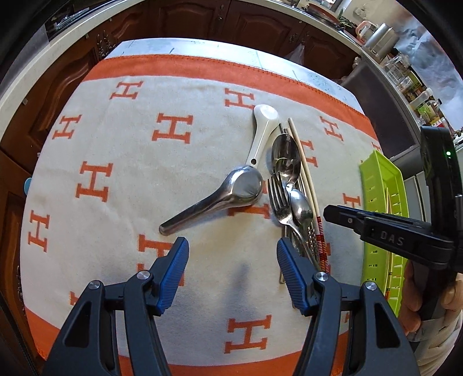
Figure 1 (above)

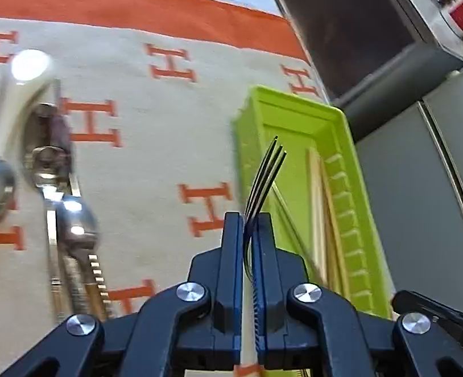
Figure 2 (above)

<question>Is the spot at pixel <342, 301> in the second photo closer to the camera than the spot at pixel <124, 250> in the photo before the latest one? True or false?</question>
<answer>True</answer>
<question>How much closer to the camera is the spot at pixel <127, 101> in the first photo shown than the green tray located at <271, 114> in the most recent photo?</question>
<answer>5.8 inches</answer>
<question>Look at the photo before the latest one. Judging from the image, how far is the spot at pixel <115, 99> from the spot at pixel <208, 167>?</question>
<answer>About 7.1 inches</answer>
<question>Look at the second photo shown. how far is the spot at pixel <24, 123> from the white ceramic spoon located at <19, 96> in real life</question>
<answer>About 0.8 inches</answer>
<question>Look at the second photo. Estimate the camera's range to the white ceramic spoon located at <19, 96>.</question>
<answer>About 8.7 inches</answer>
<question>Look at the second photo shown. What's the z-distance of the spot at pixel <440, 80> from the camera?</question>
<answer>About 25.0 inches</answer>
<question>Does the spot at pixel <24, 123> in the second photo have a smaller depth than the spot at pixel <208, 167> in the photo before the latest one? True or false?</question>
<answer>False</answer>
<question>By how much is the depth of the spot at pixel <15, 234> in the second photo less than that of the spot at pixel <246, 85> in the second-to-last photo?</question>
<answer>1.8 inches</answer>
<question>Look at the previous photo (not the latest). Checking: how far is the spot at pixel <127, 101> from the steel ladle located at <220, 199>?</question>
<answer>About 7.7 inches</answer>
